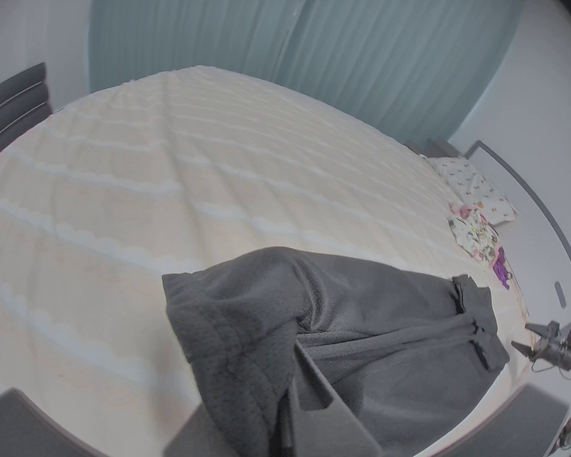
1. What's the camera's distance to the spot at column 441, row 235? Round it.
The camera is 39cm from the spot at column 441, row 235.
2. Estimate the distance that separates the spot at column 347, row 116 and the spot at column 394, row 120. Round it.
That's roughly 78cm.
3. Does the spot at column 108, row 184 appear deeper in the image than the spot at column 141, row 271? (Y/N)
Y
